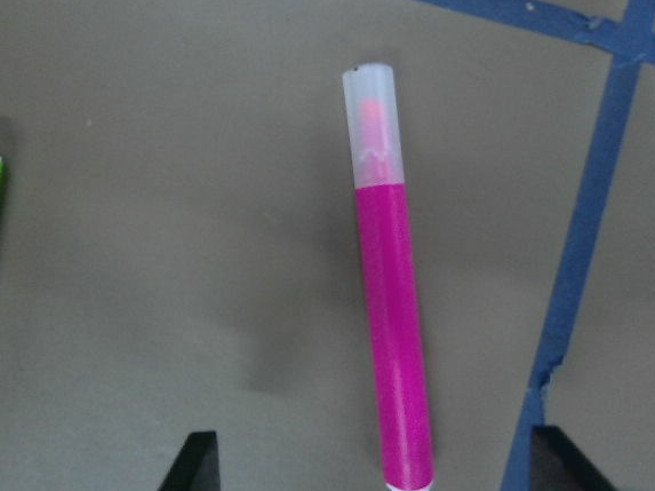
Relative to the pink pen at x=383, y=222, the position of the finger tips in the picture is lower.
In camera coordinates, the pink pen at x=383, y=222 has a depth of 0.161 meters.
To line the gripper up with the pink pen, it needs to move 0.004 meters right.
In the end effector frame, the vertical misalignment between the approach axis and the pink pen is 0.066 meters up.
